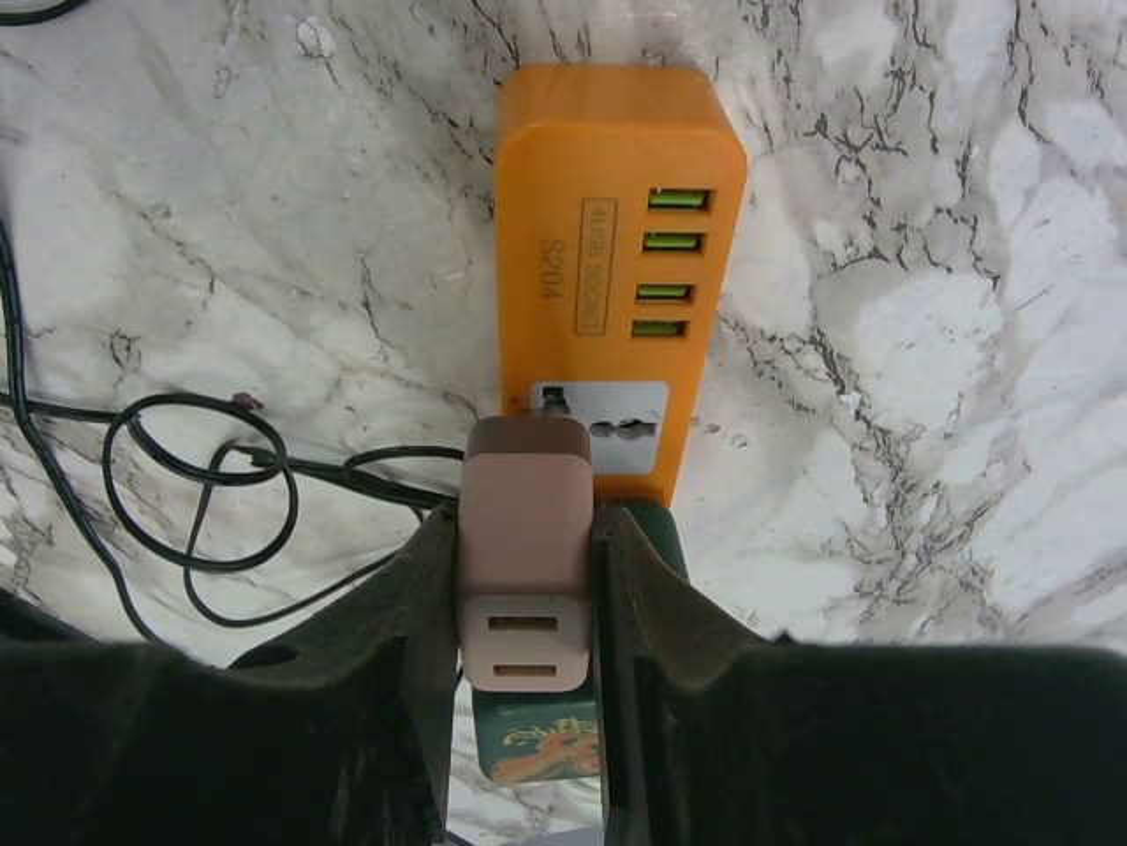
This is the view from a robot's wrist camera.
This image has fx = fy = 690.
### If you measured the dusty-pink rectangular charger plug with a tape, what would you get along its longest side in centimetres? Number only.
5.6

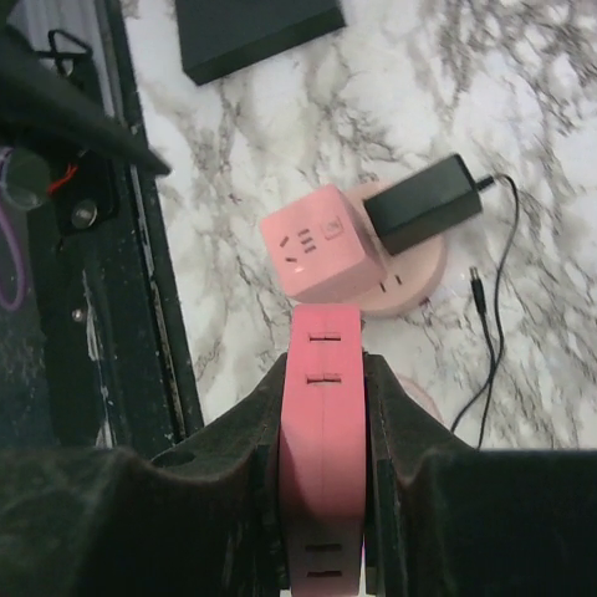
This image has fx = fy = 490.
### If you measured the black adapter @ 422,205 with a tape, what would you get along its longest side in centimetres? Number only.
7.0

